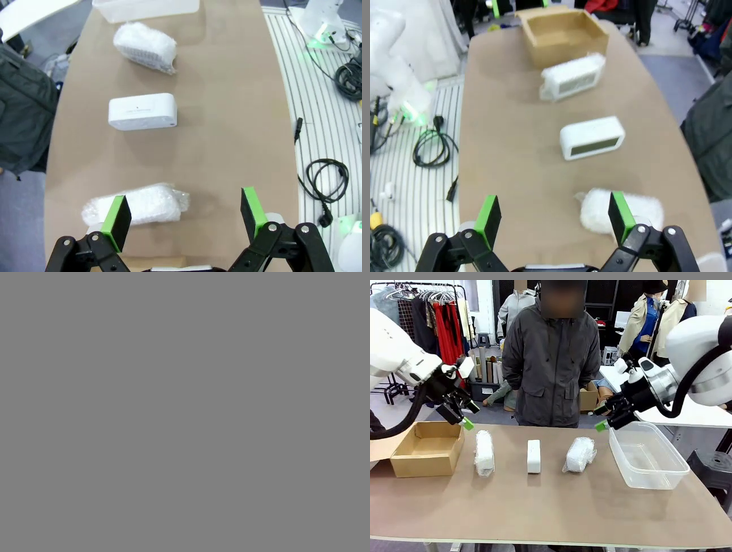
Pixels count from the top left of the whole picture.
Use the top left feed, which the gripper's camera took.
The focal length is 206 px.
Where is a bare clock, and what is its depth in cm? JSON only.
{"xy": [142, 111], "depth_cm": 38.0}
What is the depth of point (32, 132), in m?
0.510
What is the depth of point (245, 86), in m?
0.446
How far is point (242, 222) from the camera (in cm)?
36.7
